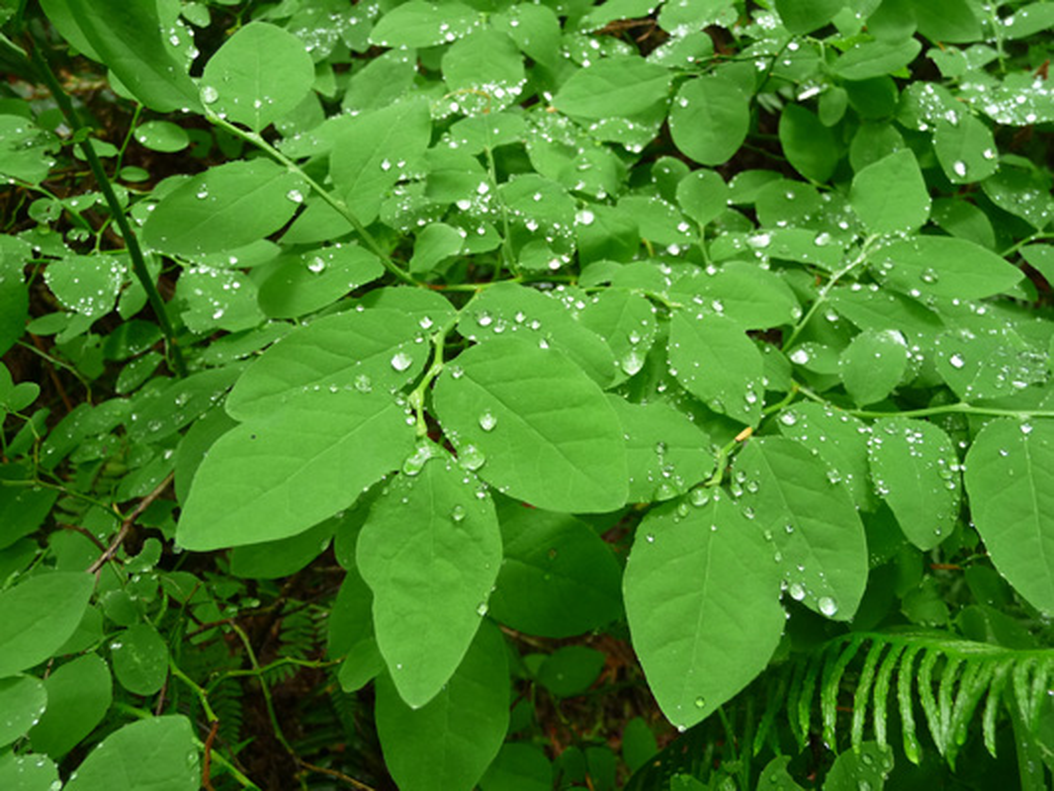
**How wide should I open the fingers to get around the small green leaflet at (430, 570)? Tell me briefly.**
The small green leaflet at (430, 570) is approximately 0.8 in in width.

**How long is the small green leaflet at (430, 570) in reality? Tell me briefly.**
The longest measurement of the small green leaflet at (430, 570) is around 1.4 in.

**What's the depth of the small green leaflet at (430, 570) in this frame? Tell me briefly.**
The range from the camera to the small green leaflet at (430, 570) is 6.1 in.

